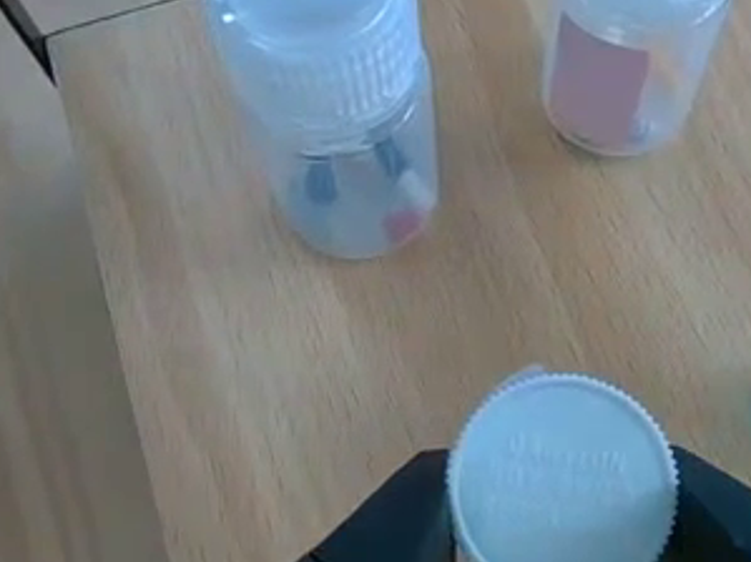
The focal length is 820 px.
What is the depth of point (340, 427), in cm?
15.9
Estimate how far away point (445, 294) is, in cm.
17.0
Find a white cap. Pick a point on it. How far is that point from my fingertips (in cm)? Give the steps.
Where the fingertips would meet: pixel (561, 480), depth ≈ 10.9 cm
White cap: pixel (558, 475), depth ≈ 9.1 cm
Forward = object depth - fingertip depth = 9.1 - 10.9 = -1.8 cm
Right of the fingertips ≈ -0.2 cm
Down from the fingertips ≈ -0.4 cm
Total distance = √(forward² + right² + down²) = √((-1.8)² + (-0.2)² + (-0.4)²) = 1.9 cm
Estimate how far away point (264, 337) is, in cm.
16.5
